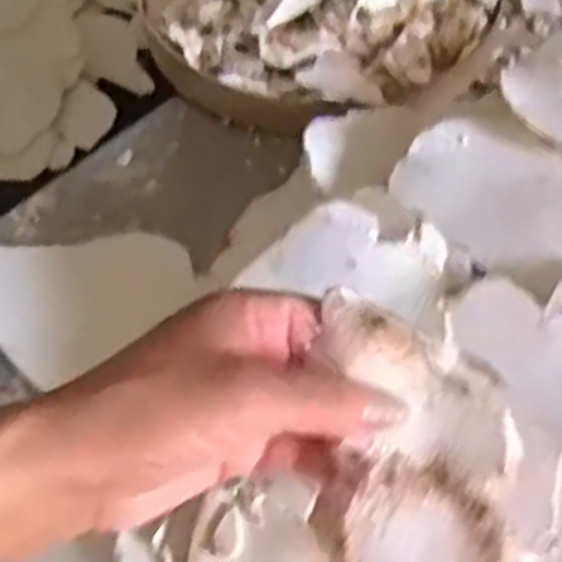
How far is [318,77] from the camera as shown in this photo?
2.291ft

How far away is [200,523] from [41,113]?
804 millimetres

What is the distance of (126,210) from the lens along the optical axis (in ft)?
2.18

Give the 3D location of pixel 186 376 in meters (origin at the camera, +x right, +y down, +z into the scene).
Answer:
(-0.029, 0.030, 0.291)

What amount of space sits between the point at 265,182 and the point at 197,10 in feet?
0.50

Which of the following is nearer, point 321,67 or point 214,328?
point 214,328

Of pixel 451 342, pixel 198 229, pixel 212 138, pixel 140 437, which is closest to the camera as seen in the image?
pixel 140 437

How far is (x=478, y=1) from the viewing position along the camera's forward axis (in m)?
0.75

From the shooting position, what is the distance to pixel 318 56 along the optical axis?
27.63 inches

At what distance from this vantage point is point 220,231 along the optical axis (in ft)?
2.16

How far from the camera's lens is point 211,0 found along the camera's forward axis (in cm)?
74.5

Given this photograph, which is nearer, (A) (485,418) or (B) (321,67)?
(A) (485,418)

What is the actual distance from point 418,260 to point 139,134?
30.7 cm

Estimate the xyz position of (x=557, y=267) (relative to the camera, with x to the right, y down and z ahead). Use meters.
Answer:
(0.145, -0.007, 0.491)

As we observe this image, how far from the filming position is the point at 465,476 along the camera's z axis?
313mm

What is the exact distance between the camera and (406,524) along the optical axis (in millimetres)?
320

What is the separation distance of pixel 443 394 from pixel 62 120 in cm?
91.7

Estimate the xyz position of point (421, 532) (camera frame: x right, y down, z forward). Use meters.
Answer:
(0.048, 0.086, 0.318)

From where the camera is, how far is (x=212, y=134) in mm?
738

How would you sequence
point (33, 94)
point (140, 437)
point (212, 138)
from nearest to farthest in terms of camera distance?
1. point (140, 437)
2. point (212, 138)
3. point (33, 94)

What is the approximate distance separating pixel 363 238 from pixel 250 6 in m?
0.28

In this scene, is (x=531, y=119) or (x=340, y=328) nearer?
(x=340, y=328)

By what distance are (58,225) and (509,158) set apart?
310mm
